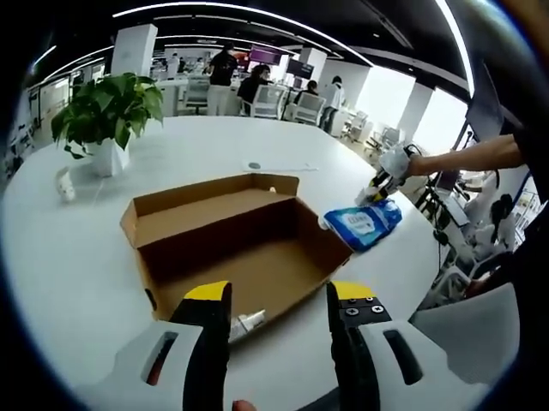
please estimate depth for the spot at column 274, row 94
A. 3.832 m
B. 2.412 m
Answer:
B.
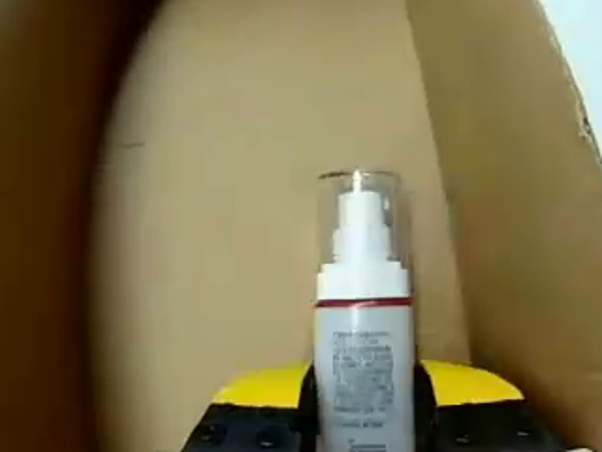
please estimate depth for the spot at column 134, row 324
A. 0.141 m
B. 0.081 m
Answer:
A.
